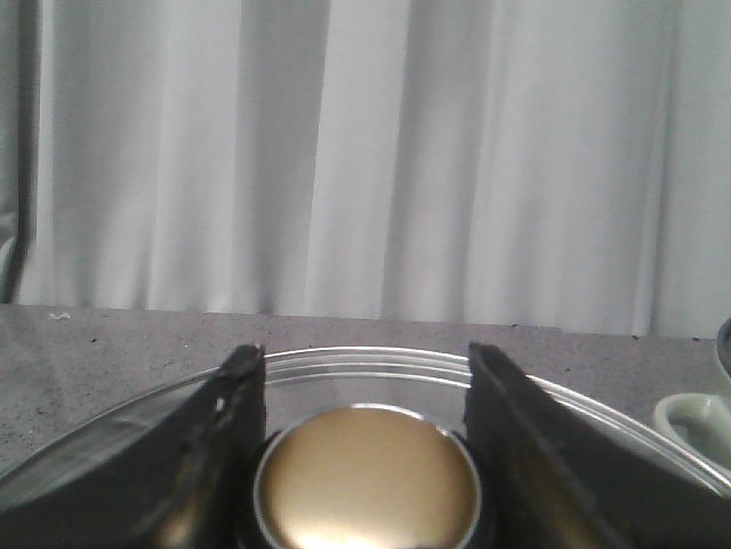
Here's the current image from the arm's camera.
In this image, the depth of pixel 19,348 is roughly 574 millimeters.
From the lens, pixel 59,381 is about 507 millimeters away.
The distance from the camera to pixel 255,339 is 601 millimeters.
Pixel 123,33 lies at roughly 619 millimeters from the camera.
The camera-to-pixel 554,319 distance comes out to 636 millimeters.
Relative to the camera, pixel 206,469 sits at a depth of 77 millimeters.
